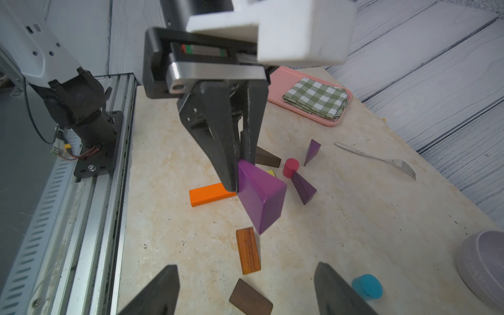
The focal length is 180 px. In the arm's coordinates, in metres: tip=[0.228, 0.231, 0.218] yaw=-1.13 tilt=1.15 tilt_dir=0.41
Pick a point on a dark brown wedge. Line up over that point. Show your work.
Dark brown wedge: pixel (265, 158)
Going straight down, the gripper lands at: (240, 300)
Gap right in the picture ≈ 0.047 m
Gap up in the picture ≈ 0.241 m
Picture right, in the arm's axes = (cos(yaw), sin(yaw)) = (cos(-1.13), sin(-1.13)) = (0.427, -0.904)
Picture up, in the arm's axes = (-sin(yaw), cos(yaw)) = (0.904, 0.427)
Move = gap right * picture right + gap up * picture up = 0.047 * (0.427, -0.904) + 0.241 * (0.904, 0.427) = (0.238, 0.060) m
New position = tip + move = (0.228, 0.231) + (0.238, 0.060) = (0.466, 0.291) m
Length of the move = sqrt(0.238^2 + 0.060^2) = 0.245 m
Lined up before moving (within 0.02 m)? 0.245 >= 0.02, so no
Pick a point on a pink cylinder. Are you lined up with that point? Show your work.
Pink cylinder: pixel (290, 167)
Going straight down, the gripper lands at: (240, 300)
Gap right in the picture ≈ 0.096 m
Gap up in the picture ≈ 0.211 m
Picture right, in the arm's axes = (cos(yaw), sin(yaw)) = (cos(-1.13), sin(-1.13)) = (0.427, -0.904)
Picture up, in the arm's axes = (-sin(yaw), cos(yaw)) = (0.904, 0.427)
Move = gap right * picture right + gap up * picture up = 0.096 * (0.427, -0.904) + 0.211 * (0.904, 0.427) = (0.232, 0.003) m
New position = tip + move = (0.228, 0.231) + (0.232, 0.003) = (0.460, 0.234) m
Length of the move = sqrt(0.232^2 + 0.003^2) = 0.232 m
Lined up (within 0.02 m)? 0.232 >= 0.02, so no
